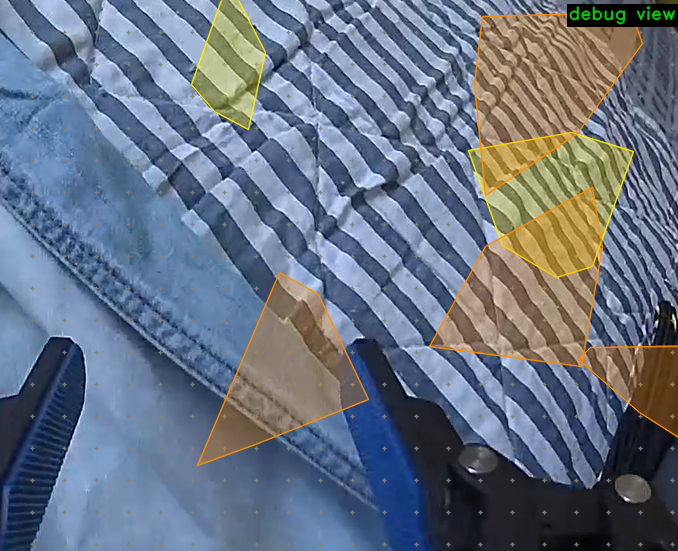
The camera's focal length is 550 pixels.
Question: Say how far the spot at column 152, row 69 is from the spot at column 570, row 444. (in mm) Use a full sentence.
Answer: The estimated distance from the spot at column 570, row 444 to the spot at column 152, row 69 is 293 mm.

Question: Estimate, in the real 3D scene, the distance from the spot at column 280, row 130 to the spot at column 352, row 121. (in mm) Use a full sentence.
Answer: Measured in 3D, the distance from the spot at column 280, row 130 to the spot at column 352, row 121 is 43 mm.

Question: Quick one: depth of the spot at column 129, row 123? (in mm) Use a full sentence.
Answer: The estimated depth of the spot at column 129, row 123 from the camera is 202 mm.

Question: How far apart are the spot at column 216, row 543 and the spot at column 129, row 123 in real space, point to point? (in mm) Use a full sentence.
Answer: distance from the spot at column 216, row 543 to the spot at column 129, row 123 is roughly 163 mm

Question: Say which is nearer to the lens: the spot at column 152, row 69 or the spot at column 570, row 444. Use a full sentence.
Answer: The nearer to the camera, of the spot at column 152, row 69 and the spot at column 570, row 444, is the spot at column 152, row 69.

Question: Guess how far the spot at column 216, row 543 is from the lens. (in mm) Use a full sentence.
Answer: The photo places the spot at column 216, row 543 at a depth of 177 mm.

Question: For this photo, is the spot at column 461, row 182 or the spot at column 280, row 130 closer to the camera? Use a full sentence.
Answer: In the depth comparison of the spot at column 461, row 182 and the spot at column 280, row 130, the closer one is the spot at column 280, row 130.

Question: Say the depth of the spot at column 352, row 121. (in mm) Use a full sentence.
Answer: Looking through the camera, the spot at column 352, row 121 is about 268 mm away.

